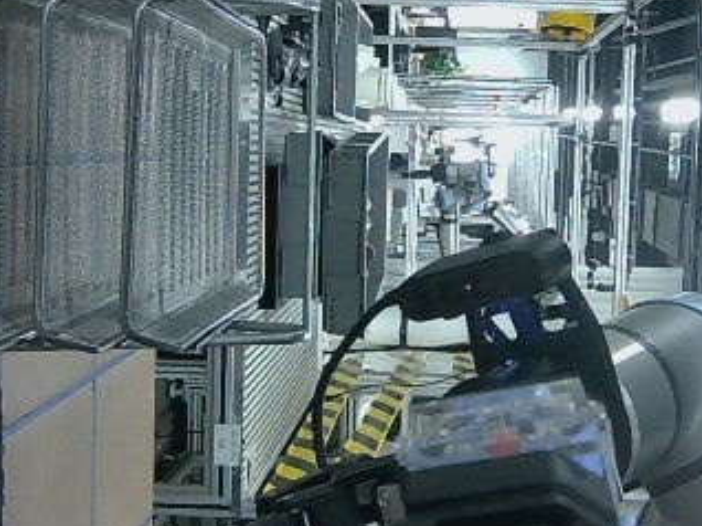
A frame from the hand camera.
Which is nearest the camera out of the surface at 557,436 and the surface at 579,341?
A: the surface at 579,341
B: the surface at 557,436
B
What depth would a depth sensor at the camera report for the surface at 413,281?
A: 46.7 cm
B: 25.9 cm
A
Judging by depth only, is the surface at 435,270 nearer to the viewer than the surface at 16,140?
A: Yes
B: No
A
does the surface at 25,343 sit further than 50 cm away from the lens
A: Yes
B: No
A
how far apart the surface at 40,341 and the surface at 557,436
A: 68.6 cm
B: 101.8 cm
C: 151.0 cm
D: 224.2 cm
A
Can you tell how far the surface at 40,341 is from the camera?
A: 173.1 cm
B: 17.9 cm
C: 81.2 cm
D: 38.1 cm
C
